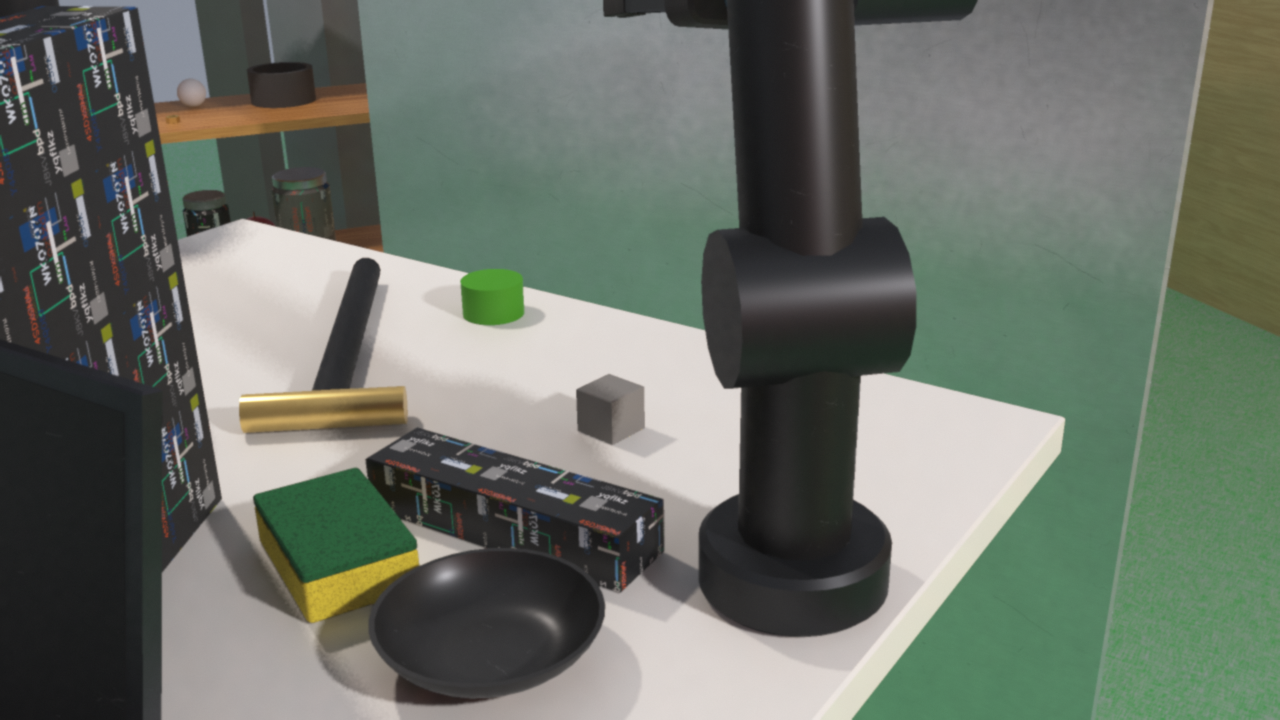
### How far is the cylinder seen at [492, 296] from where the picture was taken?
(A) 68.0 centimeters (B) 103.2 centimeters
(B)

### Which one is more in the foreground, the bowl seen at [487, 621] or the cube seen at [610, 408]?
(A) the cube (B) the bowl
(B)

### What's the camera's distance to the spot at [453, 567]?
(A) 141.9 centimeters (B) 32.3 centimeters (C) 67.7 centimeters
(C)

### What's the straight distance from the cube seen at [610, 408] over to the cylinder seen at [492, 296]?
(A) 23.6 centimeters (B) 13.7 centimeters
(A)

